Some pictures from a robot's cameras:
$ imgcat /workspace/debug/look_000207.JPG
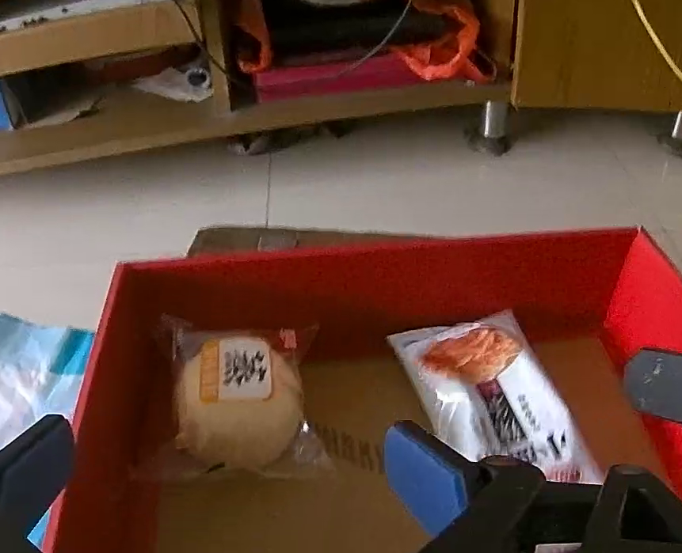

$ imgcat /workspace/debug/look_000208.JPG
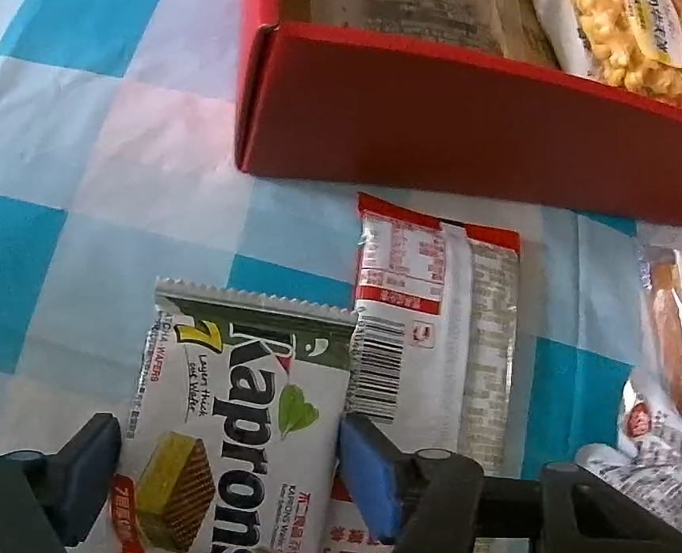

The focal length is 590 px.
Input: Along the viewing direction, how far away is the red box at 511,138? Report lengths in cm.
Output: Roughly 17.8 centimeters.
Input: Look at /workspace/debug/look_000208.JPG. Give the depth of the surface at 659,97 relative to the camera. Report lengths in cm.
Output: Roughly 23.6 centimeters.
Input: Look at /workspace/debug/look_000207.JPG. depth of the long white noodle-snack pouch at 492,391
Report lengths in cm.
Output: Roughly 26.6 centimeters.
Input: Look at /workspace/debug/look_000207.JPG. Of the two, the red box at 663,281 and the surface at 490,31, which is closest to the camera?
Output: The red box at 663,281.
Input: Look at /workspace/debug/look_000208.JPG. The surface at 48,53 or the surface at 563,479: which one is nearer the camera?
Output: The surface at 563,479.
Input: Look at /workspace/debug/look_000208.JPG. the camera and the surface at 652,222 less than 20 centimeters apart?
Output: No.
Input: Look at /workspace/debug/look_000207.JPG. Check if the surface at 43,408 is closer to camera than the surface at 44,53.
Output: Yes.
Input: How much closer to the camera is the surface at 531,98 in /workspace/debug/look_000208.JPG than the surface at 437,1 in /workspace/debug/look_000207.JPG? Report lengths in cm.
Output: 61.7 centimeters.
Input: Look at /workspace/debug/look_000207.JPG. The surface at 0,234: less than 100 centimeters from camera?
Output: Yes.
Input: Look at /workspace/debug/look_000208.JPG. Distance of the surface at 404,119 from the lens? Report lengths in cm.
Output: Roughly 16.9 centimeters.
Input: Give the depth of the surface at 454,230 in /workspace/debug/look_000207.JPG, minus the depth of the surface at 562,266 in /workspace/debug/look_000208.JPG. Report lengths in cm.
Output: 58.1 centimeters.
